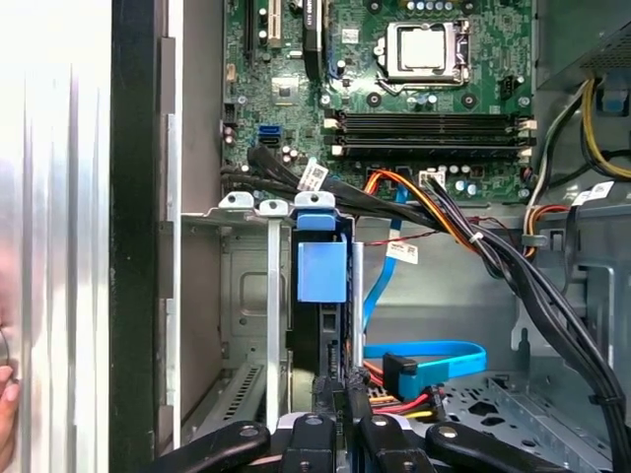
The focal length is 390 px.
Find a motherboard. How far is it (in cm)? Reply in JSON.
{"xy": [415, 89], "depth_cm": 30.7}
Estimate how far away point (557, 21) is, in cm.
28.9
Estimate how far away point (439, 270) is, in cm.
32.7
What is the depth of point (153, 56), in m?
0.15
